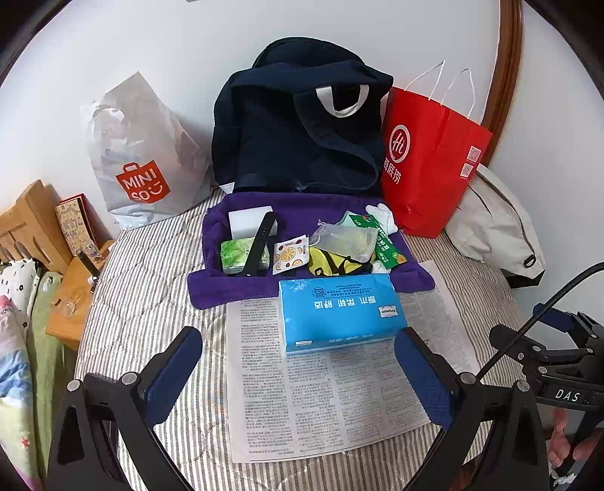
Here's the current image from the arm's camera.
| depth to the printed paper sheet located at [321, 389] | 257 mm. |
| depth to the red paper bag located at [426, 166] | 339 mm. |
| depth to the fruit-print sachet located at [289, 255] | 369 mm. |
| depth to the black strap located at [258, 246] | 359 mm. |
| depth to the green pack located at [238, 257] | 346 mm. |
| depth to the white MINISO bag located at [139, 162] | 291 mm. |
